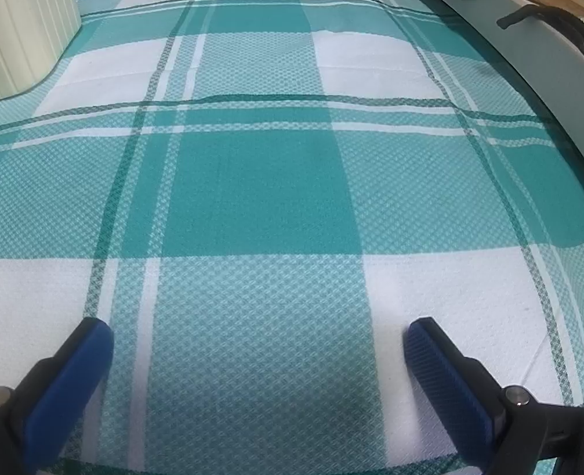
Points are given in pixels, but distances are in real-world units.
Between the spot at 486,465 and the spot at 351,86, what's the distance?
18.9 centimeters
distance camera the spot at 351,86
19.0 centimeters
Which one is closer up, the spot at 330,300 or the spot at 394,195?
the spot at 330,300
How far away from the viewer does the spot at 486,465 sit?
5.8 centimeters
Depth reading at the spot at 65,389?
6.9 centimeters
When you look at this picture and think about how far things are from the camera, which would you say is nearer, the spot at 257,208 or the spot at 448,357?
the spot at 448,357
